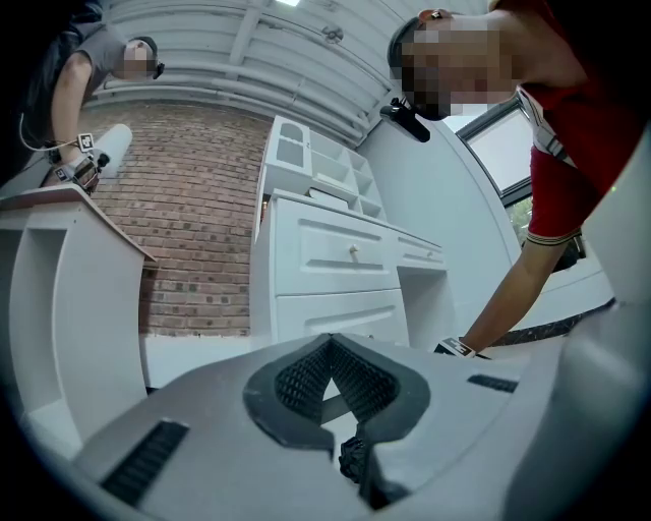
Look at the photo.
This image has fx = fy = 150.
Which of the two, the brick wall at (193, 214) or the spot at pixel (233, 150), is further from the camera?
The spot at pixel (233, 150)

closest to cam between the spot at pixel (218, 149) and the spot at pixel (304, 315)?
The spot at pixel (304, 315)

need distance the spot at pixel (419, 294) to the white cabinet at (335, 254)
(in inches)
35.5 in

